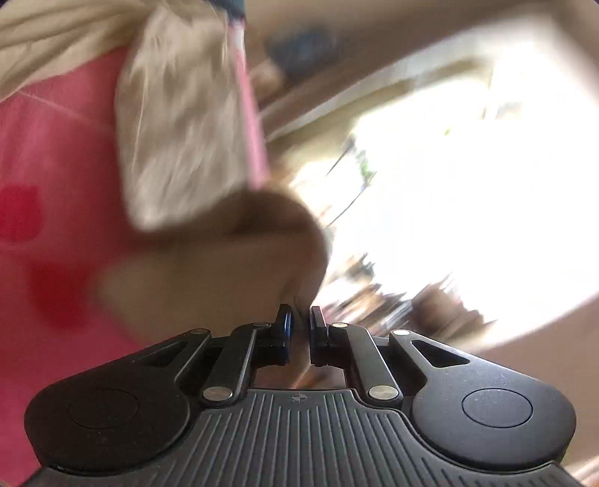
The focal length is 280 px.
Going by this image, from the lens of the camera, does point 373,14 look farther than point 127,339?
Yes

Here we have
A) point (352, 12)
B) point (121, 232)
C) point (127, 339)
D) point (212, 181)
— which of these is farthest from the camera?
point (352, 12)

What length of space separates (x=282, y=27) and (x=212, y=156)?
5.166 feet

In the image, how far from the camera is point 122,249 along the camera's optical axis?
182 millimetres

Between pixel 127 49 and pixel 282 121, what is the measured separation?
4.949ft

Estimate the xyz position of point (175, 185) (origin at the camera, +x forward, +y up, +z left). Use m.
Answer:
(0.237, 0.056, 0.117)

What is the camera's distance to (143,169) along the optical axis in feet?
0.690

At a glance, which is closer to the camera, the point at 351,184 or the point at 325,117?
the point at 325,117

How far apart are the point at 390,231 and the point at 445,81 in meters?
1.424

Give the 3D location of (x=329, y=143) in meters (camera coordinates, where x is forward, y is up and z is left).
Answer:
(1.890, 0.726, -0.207)

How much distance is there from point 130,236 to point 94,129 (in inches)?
4.14

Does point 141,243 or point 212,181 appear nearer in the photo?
point 141,243

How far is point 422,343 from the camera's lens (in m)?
0.086

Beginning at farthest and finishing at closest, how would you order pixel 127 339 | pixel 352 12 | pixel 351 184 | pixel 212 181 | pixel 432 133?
pixel 351 184
pixel 432 133
pixel 352 12
pixel 212 181
pixel 127 339

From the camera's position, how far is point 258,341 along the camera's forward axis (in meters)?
0.096

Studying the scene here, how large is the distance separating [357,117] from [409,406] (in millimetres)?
1911

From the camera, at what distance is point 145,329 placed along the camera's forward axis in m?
0.157

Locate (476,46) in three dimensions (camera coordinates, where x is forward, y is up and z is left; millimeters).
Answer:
(1151, 1251, -1105)

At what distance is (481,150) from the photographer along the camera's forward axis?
191.9cm

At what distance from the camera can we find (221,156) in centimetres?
31.5

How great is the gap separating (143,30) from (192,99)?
118mm

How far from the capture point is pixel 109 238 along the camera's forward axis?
0.175 metres

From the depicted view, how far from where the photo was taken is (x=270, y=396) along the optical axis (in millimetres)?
63
